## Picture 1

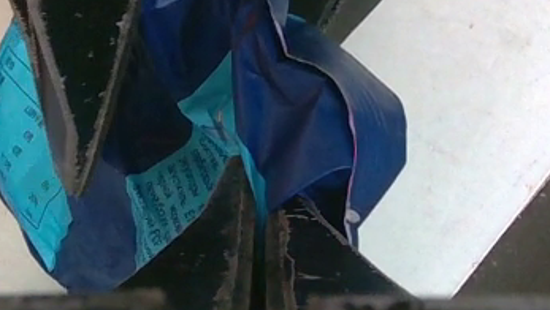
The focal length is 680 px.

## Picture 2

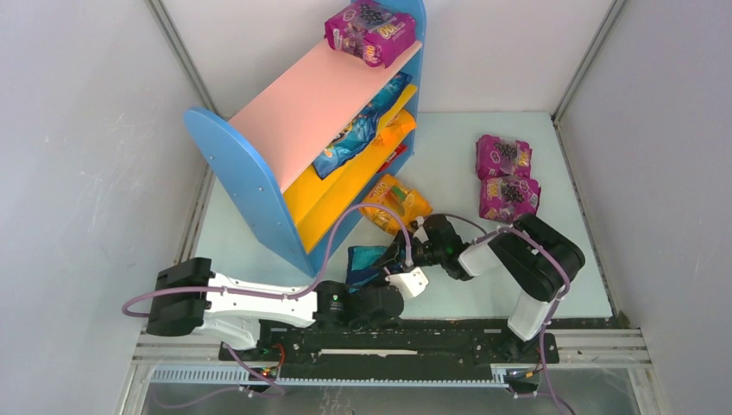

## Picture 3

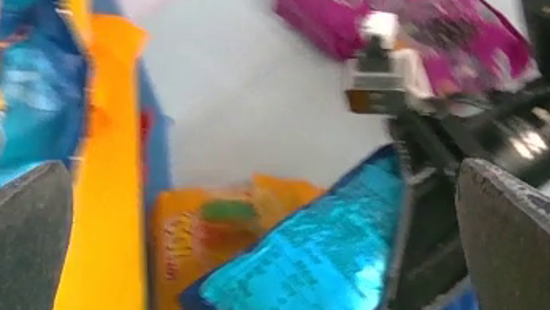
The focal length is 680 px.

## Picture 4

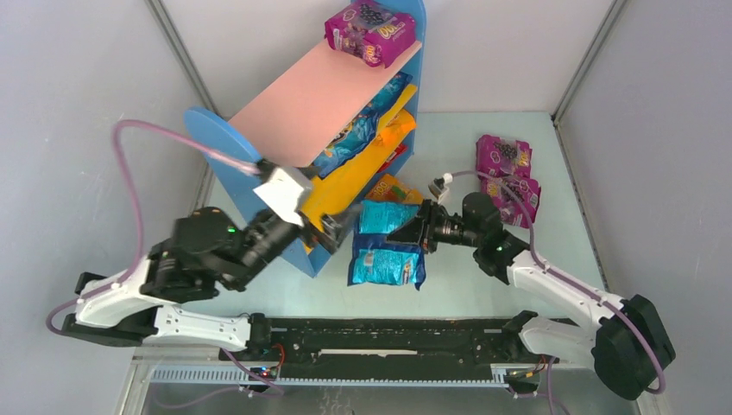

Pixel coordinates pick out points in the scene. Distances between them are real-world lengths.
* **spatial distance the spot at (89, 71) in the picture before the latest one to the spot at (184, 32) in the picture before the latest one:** 502mm
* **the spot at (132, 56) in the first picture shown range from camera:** 152mm
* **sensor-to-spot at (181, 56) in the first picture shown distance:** 144mm
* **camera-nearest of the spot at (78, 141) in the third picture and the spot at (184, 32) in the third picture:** the spot at (78, 141) in the third picture
